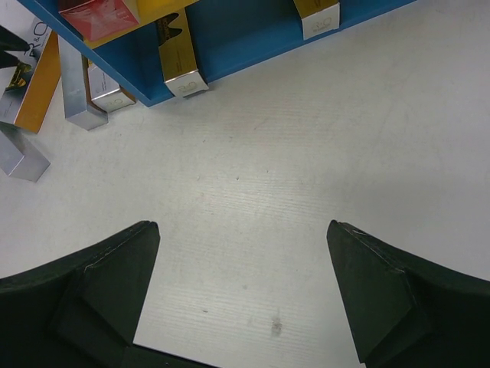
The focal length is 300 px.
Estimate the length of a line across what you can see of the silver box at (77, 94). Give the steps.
Physical size ≈ 13.8 cm
Edge pixels: (59, 44), (90, 129)
Apparent size = √((90 − 59)² + (129 − 44)²) = 90 px
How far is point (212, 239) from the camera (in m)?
0.38
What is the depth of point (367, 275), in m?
0.10
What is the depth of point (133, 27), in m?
0.29
